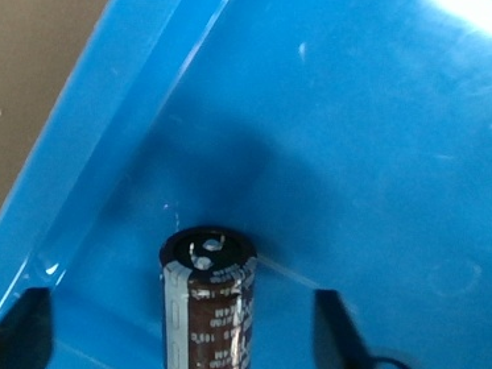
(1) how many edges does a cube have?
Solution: 12 edges
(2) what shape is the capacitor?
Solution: It's a cylinder.
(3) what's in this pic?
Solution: A dark brown capacitor with a pale stripe and printed text is in a shiny blue tray, with blurry black gripper fingertips at the bottom edge.
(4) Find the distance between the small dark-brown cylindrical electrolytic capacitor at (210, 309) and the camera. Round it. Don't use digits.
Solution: six inches
